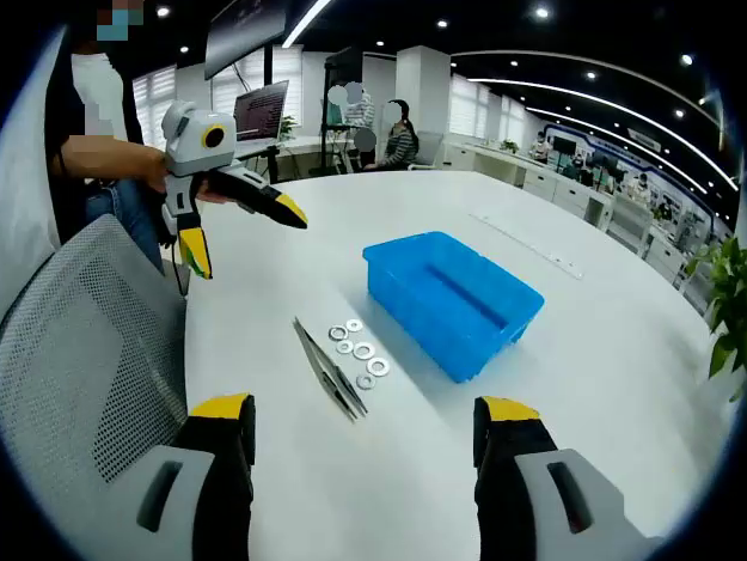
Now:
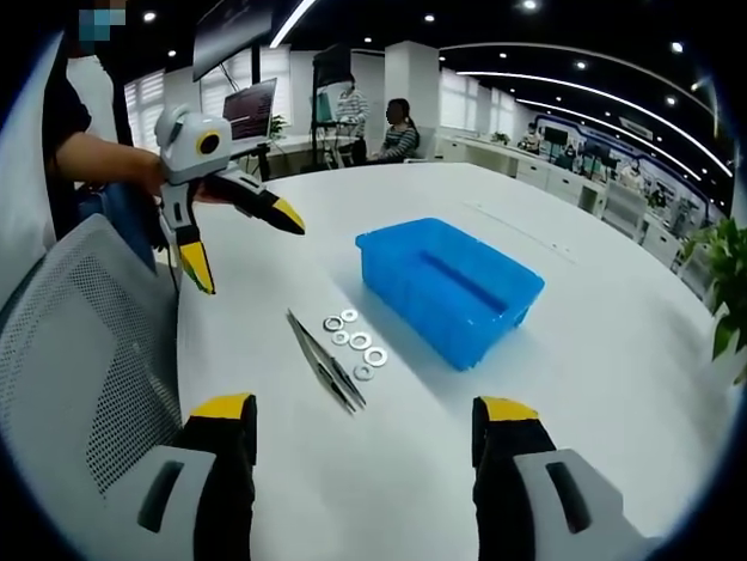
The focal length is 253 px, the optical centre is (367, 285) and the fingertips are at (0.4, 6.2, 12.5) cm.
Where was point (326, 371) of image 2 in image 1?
[330, 379]
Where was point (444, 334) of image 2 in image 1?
[444, 347]
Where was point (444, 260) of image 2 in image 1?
[448, 274]
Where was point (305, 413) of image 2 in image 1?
[308, 419]
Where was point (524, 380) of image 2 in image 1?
[521, 391]
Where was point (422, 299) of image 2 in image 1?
[425, 312]
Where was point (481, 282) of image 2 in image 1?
[483, 298]
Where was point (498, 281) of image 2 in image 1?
[500, 297]
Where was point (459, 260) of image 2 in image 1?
[463, 274]
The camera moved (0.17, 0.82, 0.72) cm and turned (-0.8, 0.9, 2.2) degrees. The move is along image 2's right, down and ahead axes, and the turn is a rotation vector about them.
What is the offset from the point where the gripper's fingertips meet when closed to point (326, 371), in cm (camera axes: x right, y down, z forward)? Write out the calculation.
Same point in image 1: (330, 379)
Lens distortion: small
Without the rotation = (330, 379) rotated by (0.8, -0.9, -2.2) degrees = (330, 377)
Disparity in y = 377 - 371 = 6 px, too small to triangulate
Depth by eye ≈ 18.3 cm
Right of the camera ≈ -3.2 cm
Down from the camera ≈ 6.6 cm
Offset = (right, down, depth) - fingertips = (-3.2, 6.6, 18.3) - (0.4, 6.2, 12.5) = (-3.6, 0.4, 5.8) cm
If I closed now, would that point be between the fingertips? no
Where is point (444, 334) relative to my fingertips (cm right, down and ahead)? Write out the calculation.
Same point in image 1: (444, 347)
Lens distortion: small
Without the rotation = (444, 347) rotated by (0.8, -0.9, -2.2) degrees = (442, 340)
Disparity in y = 340 - 334 = 6 px, too small to triangulate
Depth by eye ≈ 18.9 cm
Right of the camera ≈ 6.0 cm
Down from the camera ≈ 3.8 cm
Offset = (right, down, depth) - fingertips = (6.0, 3.8, 18.9) - (0.4, 6.2, 12.5) = (5.6, -2.4, 6.4) cm
If I closed now, would that point be between the fingertips? no
